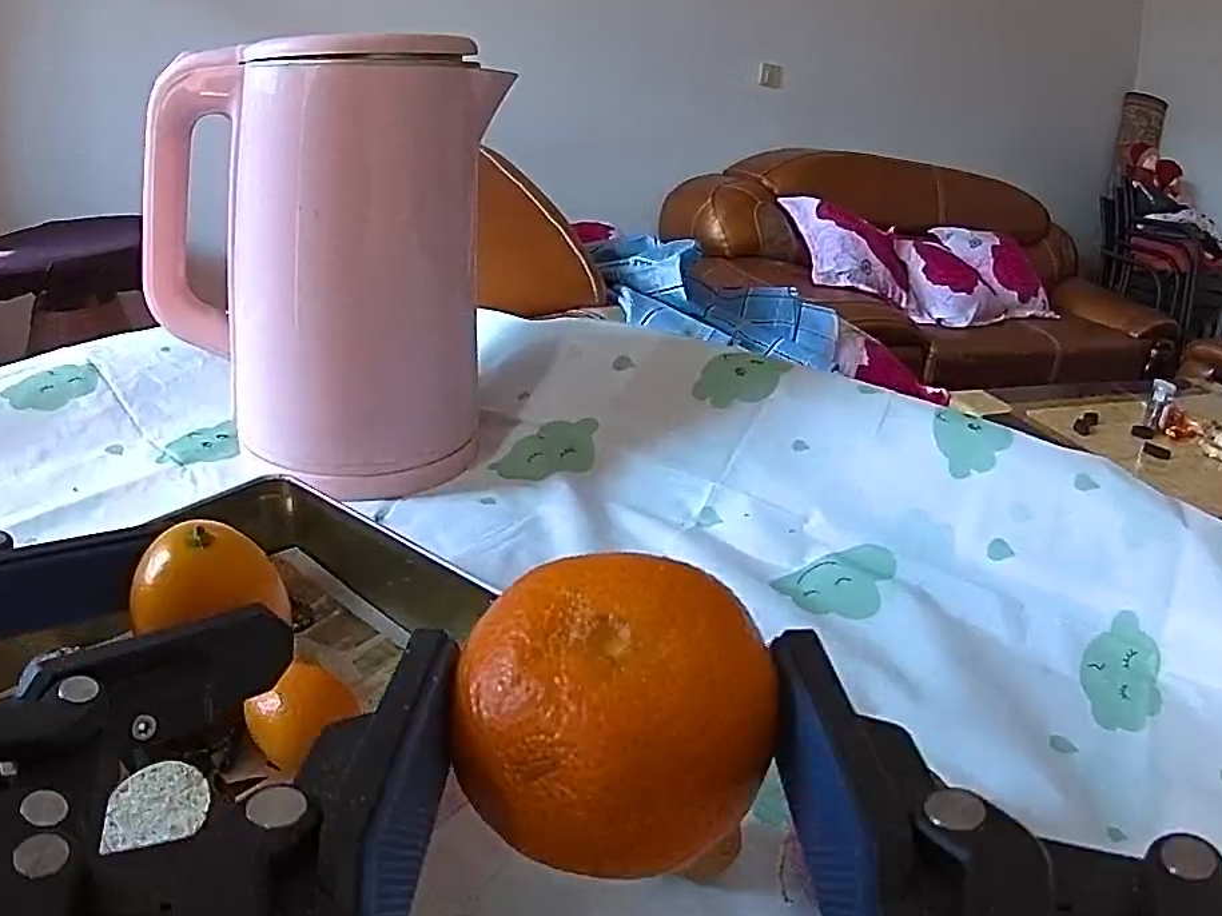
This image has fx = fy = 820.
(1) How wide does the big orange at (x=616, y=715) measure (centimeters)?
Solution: Around 4.3 cm
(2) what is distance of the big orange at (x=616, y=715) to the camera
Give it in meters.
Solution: Around 0.095 m
